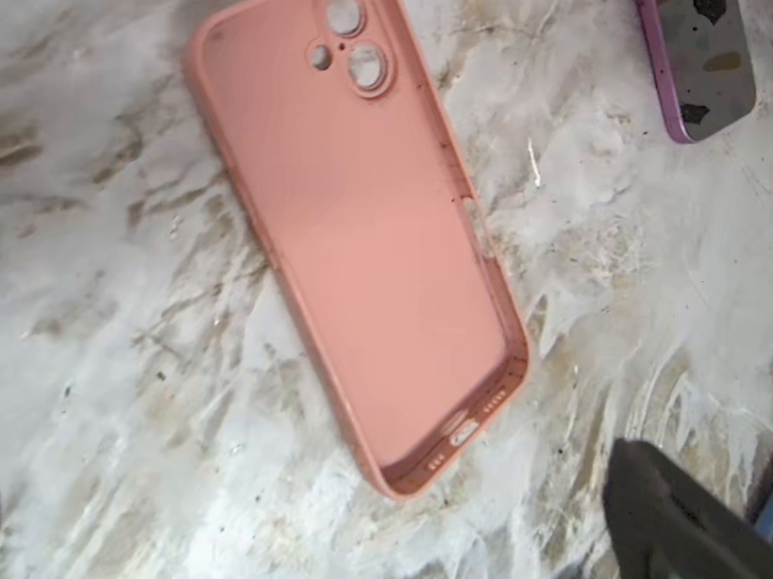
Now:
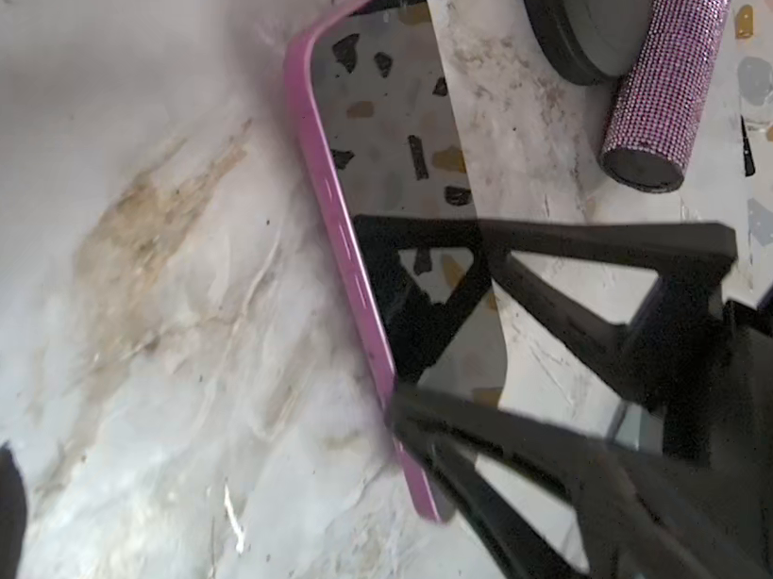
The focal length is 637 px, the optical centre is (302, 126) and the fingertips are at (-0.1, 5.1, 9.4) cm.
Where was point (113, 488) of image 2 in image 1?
[471, 102]
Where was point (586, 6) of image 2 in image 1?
out of view
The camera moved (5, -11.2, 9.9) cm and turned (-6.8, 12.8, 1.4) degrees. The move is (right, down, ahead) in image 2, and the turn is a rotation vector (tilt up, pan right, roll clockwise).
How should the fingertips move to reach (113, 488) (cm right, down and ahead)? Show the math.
In image 1: (471, 102)
Lens distortion: small
With the camera's turn undone = (471, 102) rotated by (6.8, -12.8, -1.4) degrees = (324, 25)
Parallax in y = 25 - 488 = -463 px
Pixels from centre = 25 - 126 = -101 px
Depth = (focal length * move down - pixels from centre * move ahead) / parallax = (637 * (-11.2) - (-101) * 9.9) / (-463) = (-7134.4 - (-999.9)) / (-463) = -6134.5 / (-463) = 13.2 cm
Right of the camera ~ -3.9 cm
Down from the camera ~ 7.0 cm
From the fingertips = (right, down, depth) - fingertips = (-3.9, 7.0, 13.2) - (-0.1, 5.1, 9.4) = (-3.8, 1.9, 3.8) cm
Between the fingers? no
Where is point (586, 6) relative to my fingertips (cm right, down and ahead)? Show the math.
In image 1: out of view, so can't triangulate
Estimated depth ~ 26.8 cm
Right of the camera ~ 12.0 cm
Down from the camera ~ -4.7 cm
From the fingertips = (right, down, depth) - fingertips = (12.0, -4.7, 26.8) - (-0.1, 5.1, 9.4) = (12.1, -9.8, 17.4) cm
Between the fingers? no
